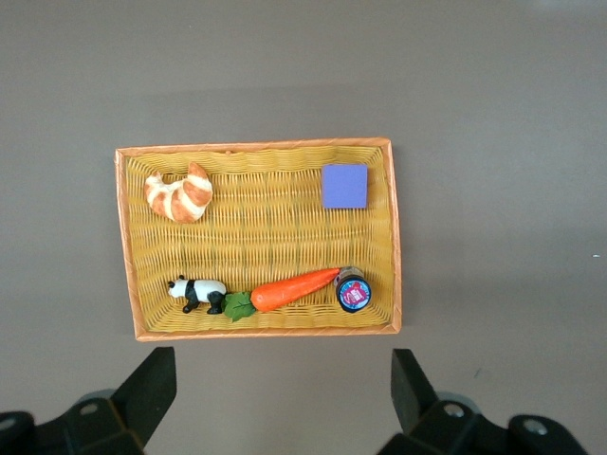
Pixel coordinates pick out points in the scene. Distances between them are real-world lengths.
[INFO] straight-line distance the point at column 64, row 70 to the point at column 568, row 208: 82.7 centimeters.
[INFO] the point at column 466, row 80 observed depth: 56.8 centimeters.
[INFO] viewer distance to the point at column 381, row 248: 54.8 centimeters.
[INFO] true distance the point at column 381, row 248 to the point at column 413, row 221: 8.2 centimeters.
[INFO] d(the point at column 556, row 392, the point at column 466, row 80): 53.4 centimeters.
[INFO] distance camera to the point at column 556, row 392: 60.7 centimeters.
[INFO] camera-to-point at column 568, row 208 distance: 58.3 centimeters.
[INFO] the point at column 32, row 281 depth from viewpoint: 59.8 centimeters.
